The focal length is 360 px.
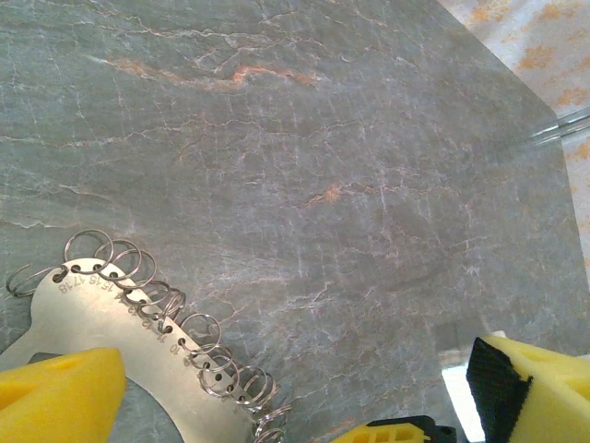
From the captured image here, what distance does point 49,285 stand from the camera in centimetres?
16.9

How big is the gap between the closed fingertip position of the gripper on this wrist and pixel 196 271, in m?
0.13

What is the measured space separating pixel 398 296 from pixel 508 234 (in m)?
0.24

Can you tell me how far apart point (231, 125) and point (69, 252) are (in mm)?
129

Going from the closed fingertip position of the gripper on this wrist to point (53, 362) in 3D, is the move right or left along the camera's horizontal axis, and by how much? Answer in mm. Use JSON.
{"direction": "left", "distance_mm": 56}

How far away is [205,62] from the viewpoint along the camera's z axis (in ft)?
0.82

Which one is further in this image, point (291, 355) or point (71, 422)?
point (291, 355)

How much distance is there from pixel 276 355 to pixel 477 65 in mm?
515

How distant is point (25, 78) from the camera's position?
0.18m

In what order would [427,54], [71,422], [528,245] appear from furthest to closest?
[528,245], [427,54], [71,422]

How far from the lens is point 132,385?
18.1cm

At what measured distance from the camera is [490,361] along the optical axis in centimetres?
8.4

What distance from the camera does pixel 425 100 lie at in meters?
0.41

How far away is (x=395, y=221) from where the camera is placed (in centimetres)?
33.1

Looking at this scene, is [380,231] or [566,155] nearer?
[380,231]

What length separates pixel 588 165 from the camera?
0.67 metres

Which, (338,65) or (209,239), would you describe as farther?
(338,65)

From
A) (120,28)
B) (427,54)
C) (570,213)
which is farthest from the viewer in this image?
(570,213)

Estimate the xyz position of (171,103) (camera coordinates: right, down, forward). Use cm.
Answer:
(-7.5, -7.5, 22.8)

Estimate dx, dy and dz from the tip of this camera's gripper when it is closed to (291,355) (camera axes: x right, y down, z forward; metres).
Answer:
(0.000, 0.053, 0.144)

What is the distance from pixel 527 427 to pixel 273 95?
257mm

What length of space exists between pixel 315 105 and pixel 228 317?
187 mm

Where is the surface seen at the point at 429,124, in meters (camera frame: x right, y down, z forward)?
(0.156, -0.110, 0.406)

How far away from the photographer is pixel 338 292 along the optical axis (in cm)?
27.3

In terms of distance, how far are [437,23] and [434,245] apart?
12.33 inches

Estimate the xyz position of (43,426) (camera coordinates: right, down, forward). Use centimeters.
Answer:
(-4.6, 3.8, 6.6)

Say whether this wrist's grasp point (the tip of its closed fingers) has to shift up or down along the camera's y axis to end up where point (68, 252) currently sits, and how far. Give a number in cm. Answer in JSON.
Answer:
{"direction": "up", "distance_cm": 2.0}
